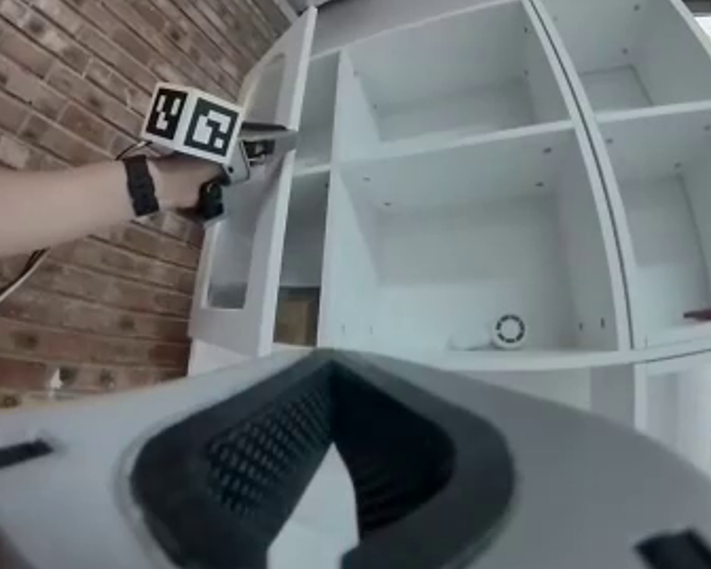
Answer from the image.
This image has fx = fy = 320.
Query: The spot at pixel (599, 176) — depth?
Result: Depth: 13.9in.
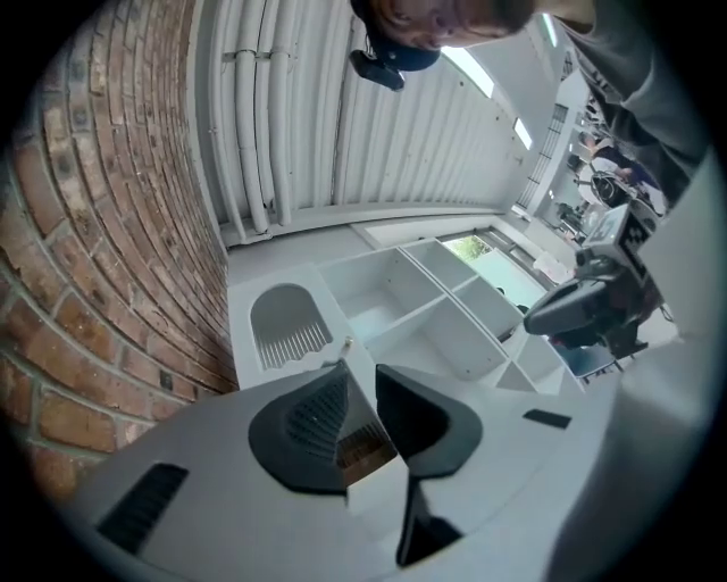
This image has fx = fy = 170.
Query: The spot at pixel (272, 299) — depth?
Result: Depth: 19.0in.
